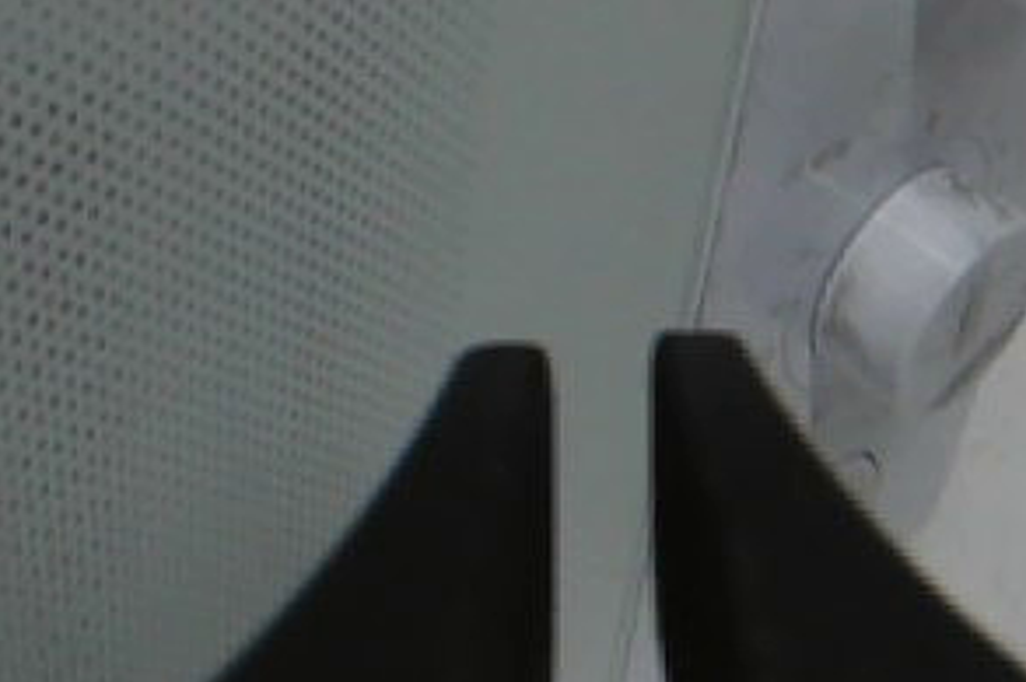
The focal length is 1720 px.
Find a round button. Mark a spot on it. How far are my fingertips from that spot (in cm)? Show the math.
Where the fingertips would meet: at (601, 541), depth ≈ 12.1 cm
Round button: at (933, 285), depth ≈ 24.4 cm
Forward = object depth − fingertip depth = 24.4 − 12.1 = 12.3 cm
Right of the fingertips ≈ 4.7 cm
Down from the fingertips ≈ -0.4 cm
Distance = √(forward² + right² + down²) = √(12.3² + 4.7² + (-0.4)²) = 13.2 cm
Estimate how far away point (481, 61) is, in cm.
17.5
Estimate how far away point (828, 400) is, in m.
0.271
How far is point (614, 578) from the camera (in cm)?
25.3
